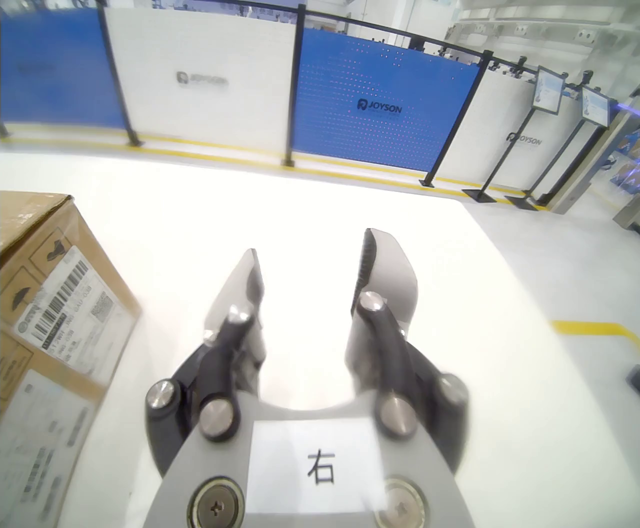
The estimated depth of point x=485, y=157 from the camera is 2329 mm.
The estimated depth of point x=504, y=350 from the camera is 326 mm.
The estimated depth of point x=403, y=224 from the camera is 495 mm.
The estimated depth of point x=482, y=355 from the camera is 317 mm.
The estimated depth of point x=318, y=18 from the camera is 1644 mm.
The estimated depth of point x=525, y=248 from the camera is 1906 mm.
